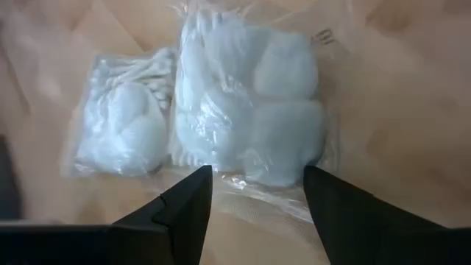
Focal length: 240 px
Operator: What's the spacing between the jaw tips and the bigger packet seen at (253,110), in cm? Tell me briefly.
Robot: The bigger packet seen at (253,110) is located 3.0 cm from the end effector's fingertips.
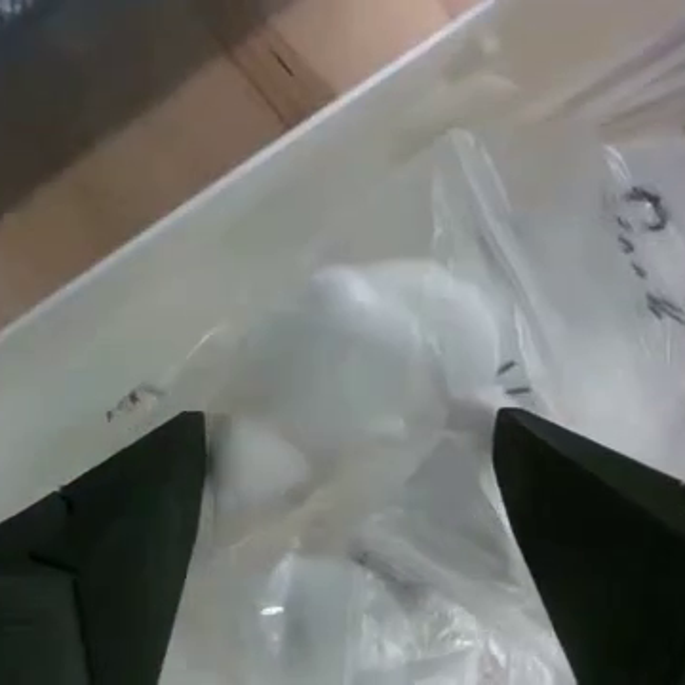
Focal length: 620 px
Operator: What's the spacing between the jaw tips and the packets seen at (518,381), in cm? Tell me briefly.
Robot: The packets seen at (518,381) is located 3.3 cm from the end effector's fingertips.
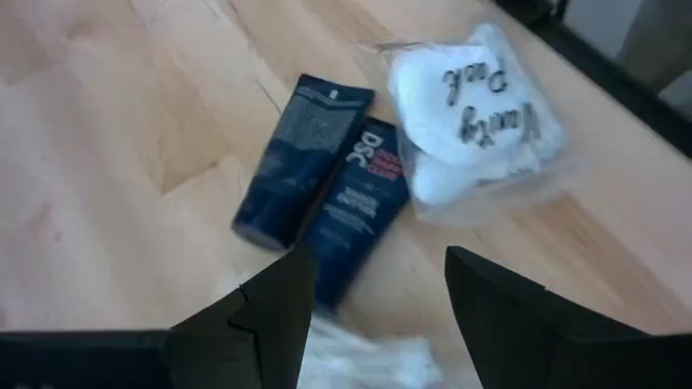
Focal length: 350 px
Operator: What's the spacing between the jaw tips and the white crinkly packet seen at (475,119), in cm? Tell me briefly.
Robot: The white crinkly packet seen at (475,119) is located 9.0 cm from the end effector's fingertips.
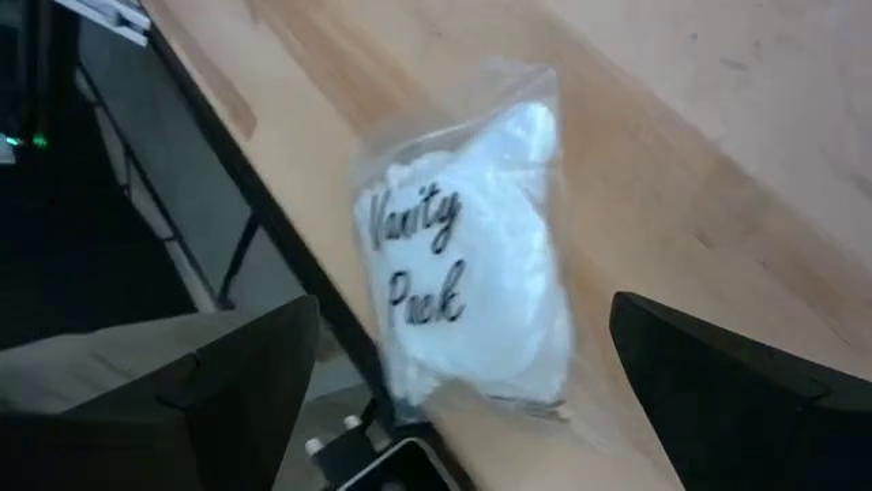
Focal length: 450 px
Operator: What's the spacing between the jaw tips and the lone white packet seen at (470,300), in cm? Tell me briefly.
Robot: The lone white packet seen at (470,300) is located 1.4 cm from the end effector's fingertips.
